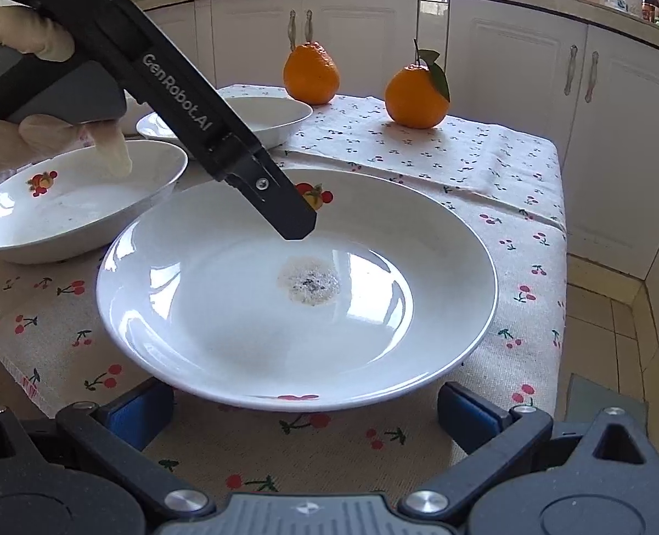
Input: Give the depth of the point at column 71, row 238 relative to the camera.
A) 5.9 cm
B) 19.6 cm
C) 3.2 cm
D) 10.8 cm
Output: B)
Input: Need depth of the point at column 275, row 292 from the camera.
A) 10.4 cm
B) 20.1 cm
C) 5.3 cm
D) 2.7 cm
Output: B)
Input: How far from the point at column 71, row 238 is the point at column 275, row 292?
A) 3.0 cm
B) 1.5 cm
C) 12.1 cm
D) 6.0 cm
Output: C)
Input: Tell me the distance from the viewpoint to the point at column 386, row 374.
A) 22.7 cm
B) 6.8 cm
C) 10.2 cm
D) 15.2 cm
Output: D)
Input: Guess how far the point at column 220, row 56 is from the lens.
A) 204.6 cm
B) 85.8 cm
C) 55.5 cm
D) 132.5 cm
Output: D)
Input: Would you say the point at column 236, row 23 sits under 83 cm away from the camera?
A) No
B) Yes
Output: A)
